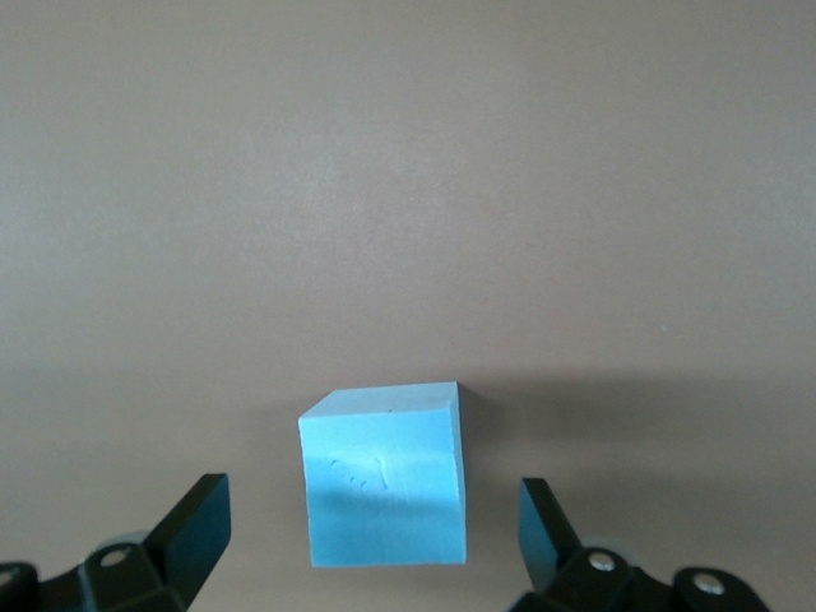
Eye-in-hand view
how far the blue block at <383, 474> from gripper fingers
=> Distance from the claw tips to the blue block at <383, 474> is estimated at 1.9 cm.
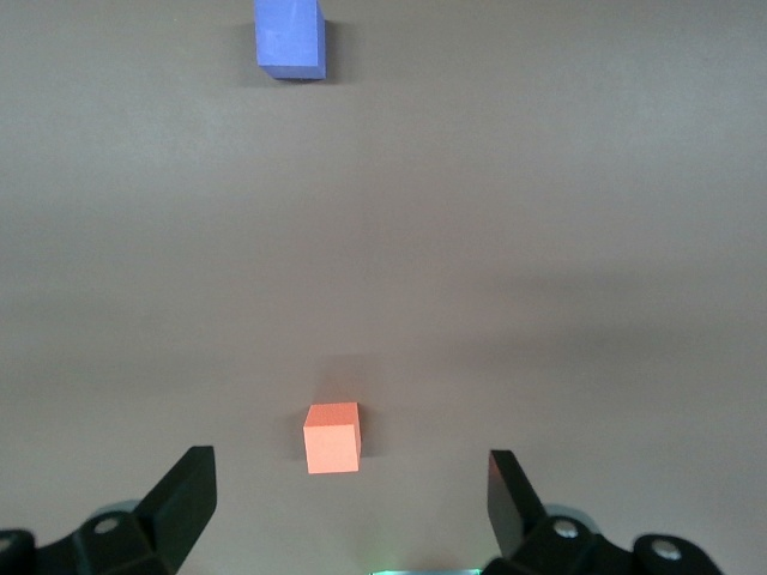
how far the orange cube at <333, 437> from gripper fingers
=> Distance from the claw tips to the orange cube at <333, 437> is estimated at 40.3 cm.
